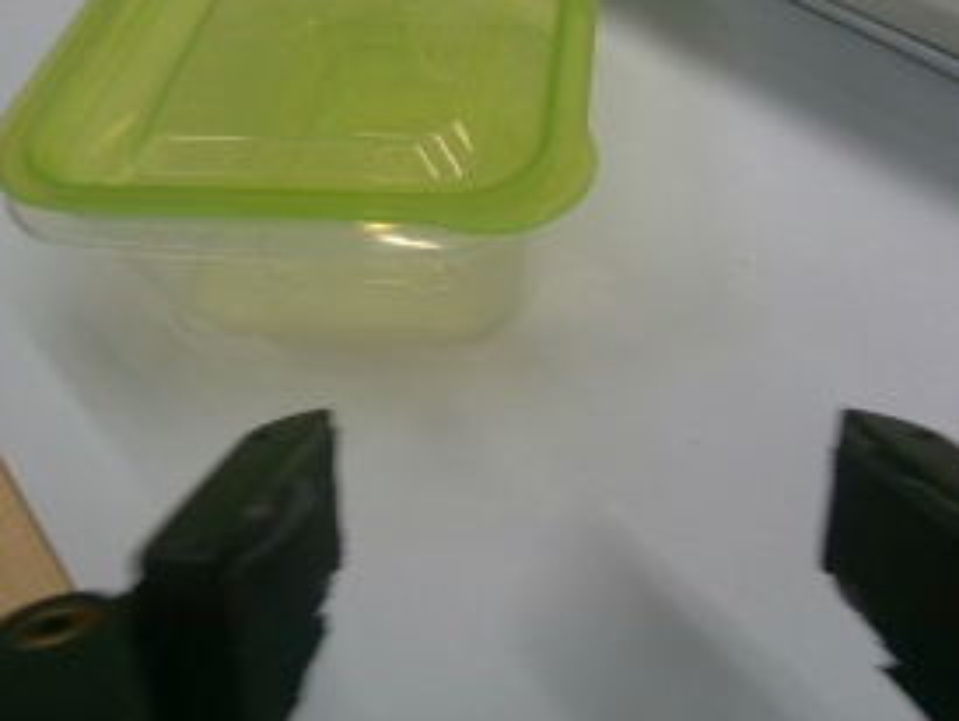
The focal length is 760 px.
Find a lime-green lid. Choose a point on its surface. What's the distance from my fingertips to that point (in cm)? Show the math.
Where the fingertips would meet: at (576, 460), depth ≈ 11.2 cm
Lime-green lid: at (365, 110), depth ≈ 21.9 cm
Ahead = object depth - fingertip depth = 21.9 - 11.2 = 10.7 cm
Right of the fingertips ≈ -5.2 cm
Down from the fingertips ≈ -9.5 cm
Straight-line distance = √(ahead² + right² + down²) = √(10.7² + (-5.2)² + (-9.5)²) = 15.2 cm
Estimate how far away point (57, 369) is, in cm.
18.2
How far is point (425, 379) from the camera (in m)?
0.174
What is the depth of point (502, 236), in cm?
12.1
